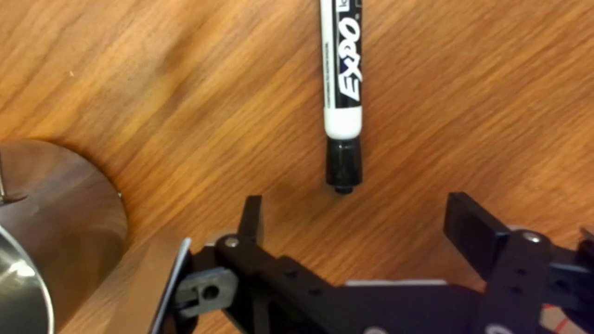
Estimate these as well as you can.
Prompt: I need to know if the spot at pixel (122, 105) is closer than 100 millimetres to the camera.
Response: nope

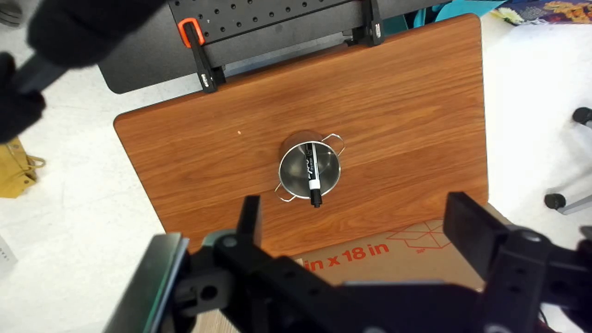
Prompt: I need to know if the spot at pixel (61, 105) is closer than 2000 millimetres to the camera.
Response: yep

